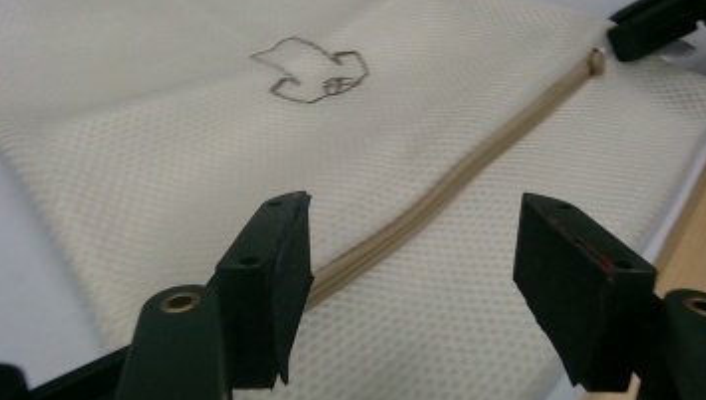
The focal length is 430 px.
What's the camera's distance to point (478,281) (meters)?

About 0.167 meters.

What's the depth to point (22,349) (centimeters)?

About 15.1 centimeters.

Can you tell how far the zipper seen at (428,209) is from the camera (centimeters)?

About 18.8 centimeters.

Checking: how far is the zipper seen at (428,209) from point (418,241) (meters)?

About 0.017 meters.

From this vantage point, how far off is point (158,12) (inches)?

About 11.4 inches.

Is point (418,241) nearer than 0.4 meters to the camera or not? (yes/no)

Yes.

